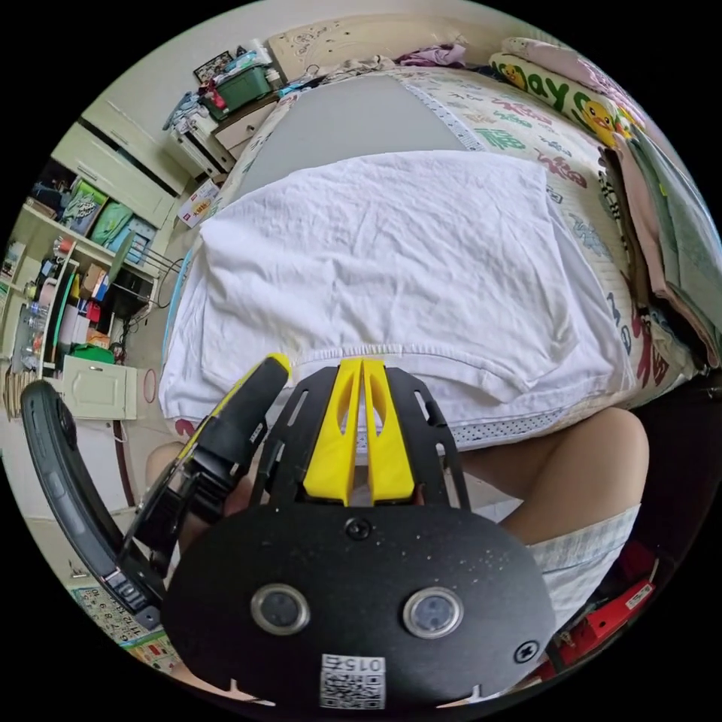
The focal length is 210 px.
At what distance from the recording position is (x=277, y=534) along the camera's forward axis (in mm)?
43

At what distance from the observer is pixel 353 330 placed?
0.753 feet

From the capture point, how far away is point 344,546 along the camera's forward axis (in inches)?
1.63

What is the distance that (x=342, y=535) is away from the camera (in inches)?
1.72

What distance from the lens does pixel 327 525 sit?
0.046m

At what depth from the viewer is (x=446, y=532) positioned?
0.043 metres

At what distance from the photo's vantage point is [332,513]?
0.049 meters

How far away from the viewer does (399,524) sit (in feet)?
0.151

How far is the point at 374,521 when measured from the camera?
0.154 ft
